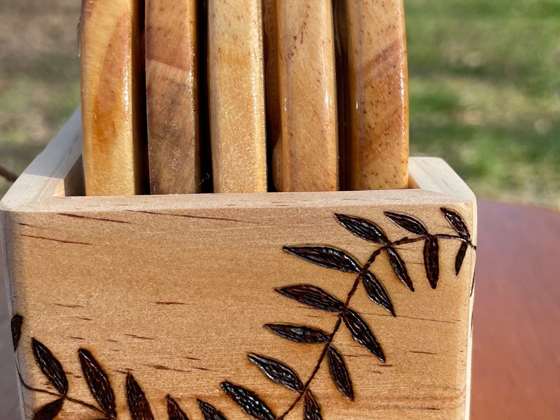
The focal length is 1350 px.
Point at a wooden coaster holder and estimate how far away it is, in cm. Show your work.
Pixel: (241, 334)
Opposite edges: (15, 337), (466, 400)
Span in the image = sqrt((466 - 15)^2 + (400 - 337)^2) = 455 px
Actual span ≈ 7.8 cm
Depth = focal length * actual span / span in the image = 1350 * 7.8 / 455 = 23.1 cm
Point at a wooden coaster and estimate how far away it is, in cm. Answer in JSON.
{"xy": [114, 45], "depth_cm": 23.4}
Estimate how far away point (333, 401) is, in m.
0.232
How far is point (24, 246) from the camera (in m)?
0.224
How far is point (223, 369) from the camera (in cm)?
23.1
